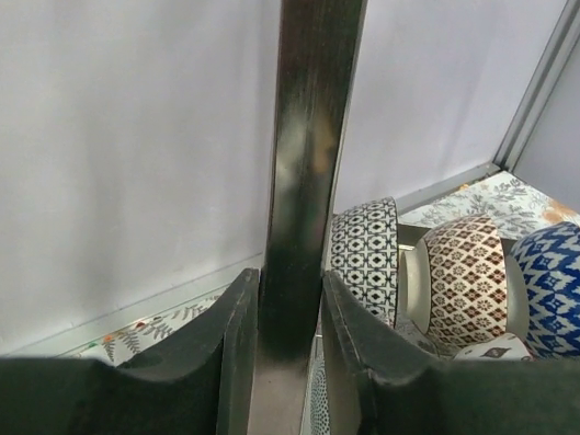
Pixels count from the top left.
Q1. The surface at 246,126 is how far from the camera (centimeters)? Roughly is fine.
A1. Looks like 37 cm.

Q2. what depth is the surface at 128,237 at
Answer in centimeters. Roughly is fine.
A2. I'd estimate 36 cm.

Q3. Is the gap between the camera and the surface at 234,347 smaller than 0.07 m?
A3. No

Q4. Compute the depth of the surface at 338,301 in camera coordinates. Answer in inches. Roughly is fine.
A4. It's 4 in away.

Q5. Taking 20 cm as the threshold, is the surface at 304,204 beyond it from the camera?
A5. No

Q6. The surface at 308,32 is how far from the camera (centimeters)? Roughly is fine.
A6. The depth is 10 cm.

